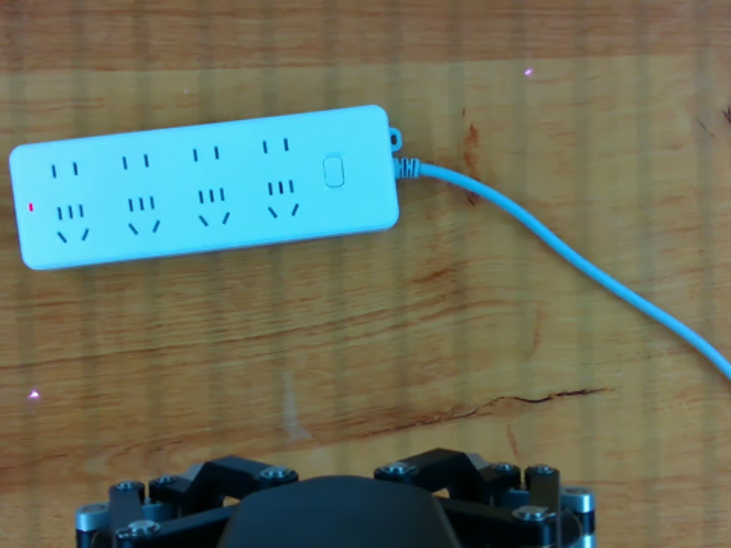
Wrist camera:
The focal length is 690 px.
- depth of the spot at (634, 326) (mm): 451
- the spot at (468, 289) range from camera (mm): 446
- sensor-to-spot at (207, 305) distance (mm): 437
- the spot at (354, 87) depth (from camera) (mm): 444
- the spot at (465, 195) distance to camera (mm): 447
